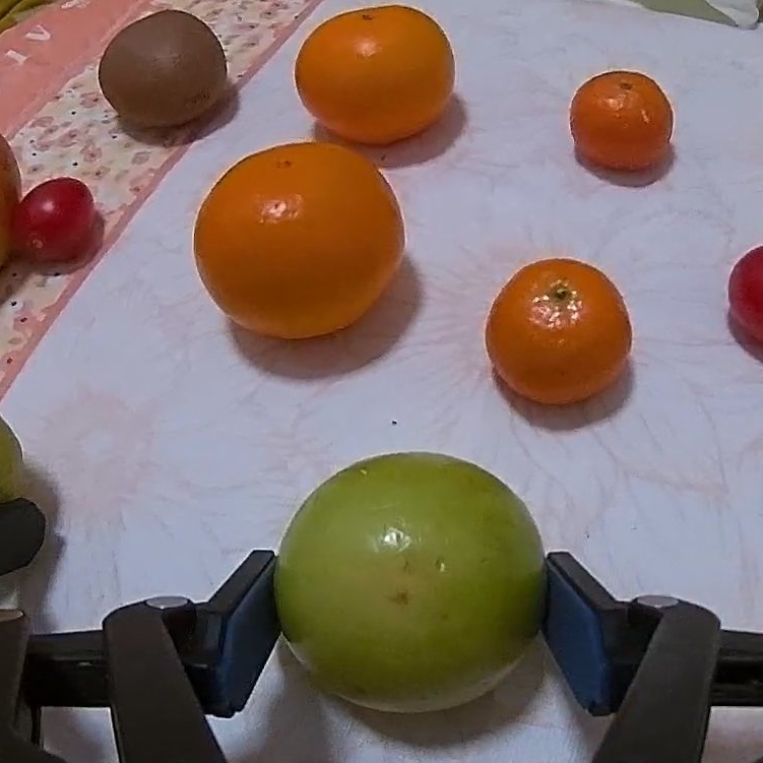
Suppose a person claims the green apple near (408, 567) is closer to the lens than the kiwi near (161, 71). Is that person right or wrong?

right

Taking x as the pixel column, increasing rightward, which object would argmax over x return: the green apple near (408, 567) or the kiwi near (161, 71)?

the green apple

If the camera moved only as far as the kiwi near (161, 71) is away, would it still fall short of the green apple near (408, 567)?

no

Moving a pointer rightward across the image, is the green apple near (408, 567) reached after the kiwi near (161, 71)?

yes

